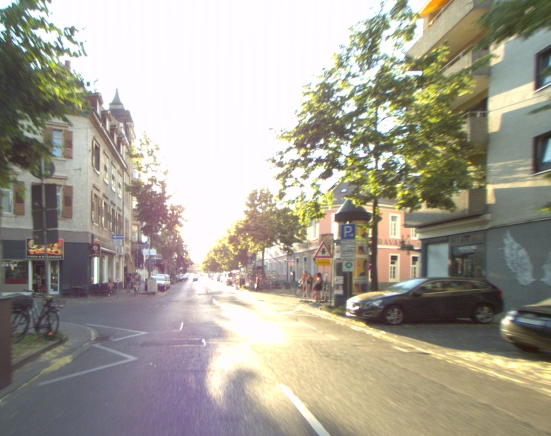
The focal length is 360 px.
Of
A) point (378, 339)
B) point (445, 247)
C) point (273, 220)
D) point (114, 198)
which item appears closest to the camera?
point (378, 339)

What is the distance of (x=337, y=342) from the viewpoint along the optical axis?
9.46m

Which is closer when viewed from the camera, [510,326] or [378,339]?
[510,326]

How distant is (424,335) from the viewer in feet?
36.2

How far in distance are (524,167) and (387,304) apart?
27.6 feet

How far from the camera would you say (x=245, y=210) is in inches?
1547

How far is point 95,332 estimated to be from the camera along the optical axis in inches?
372

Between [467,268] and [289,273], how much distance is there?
20.2 meters

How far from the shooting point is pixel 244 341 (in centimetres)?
894

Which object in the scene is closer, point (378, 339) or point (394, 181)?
point (378, 339)

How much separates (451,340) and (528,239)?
7.54m

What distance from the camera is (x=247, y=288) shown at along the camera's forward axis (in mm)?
36494

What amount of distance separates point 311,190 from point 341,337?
8.16m

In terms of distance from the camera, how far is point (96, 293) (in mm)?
23214

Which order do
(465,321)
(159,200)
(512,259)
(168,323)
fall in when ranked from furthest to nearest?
(159,200) → (512,259) → (465,321) → (168,323)

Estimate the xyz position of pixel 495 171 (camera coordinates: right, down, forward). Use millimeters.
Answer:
(8502, -1663, 17856)

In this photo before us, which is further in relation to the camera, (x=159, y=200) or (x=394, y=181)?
(x=159, y=200)

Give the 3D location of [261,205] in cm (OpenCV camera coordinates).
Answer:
(-189, -127, 3932)

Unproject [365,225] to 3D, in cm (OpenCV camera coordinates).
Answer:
(377, 46, 1809)

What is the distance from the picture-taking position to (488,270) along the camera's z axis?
1751 centimetres

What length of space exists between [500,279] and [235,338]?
1236 cm

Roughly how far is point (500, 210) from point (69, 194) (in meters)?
22.2

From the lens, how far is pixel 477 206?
58.4ft
